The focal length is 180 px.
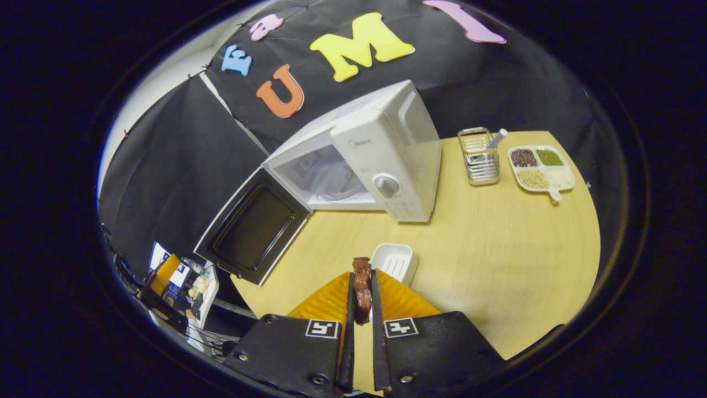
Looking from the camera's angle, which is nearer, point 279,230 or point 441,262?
point 441,262

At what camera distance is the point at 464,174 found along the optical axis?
1.229 ft

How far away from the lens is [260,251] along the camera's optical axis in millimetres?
457

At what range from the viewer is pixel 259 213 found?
1.486ft

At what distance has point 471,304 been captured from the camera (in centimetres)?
18.0

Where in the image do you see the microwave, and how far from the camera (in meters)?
(381, 160), 0.248 meters

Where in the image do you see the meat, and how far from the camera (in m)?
[362, 287], 0.112 m

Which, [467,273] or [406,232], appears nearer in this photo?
[467,273]

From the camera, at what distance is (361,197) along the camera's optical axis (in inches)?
17.51

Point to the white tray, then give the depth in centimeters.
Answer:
[393, 262], 30.2 centimeters

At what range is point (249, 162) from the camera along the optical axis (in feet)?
3.06

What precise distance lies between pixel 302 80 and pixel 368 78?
0.32 m

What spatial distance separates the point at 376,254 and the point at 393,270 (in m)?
0.05

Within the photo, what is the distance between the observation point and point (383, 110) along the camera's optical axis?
19.9cm

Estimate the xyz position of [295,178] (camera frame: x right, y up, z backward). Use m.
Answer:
(-0.194, 0.088, -0.527)

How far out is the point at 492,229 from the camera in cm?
24.7

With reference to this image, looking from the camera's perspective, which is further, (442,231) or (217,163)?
(217,163)

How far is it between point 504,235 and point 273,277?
59.9 cm

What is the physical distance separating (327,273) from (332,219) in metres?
0.19

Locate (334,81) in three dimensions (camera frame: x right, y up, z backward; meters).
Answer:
(-0.096, 0.582, -0.570)
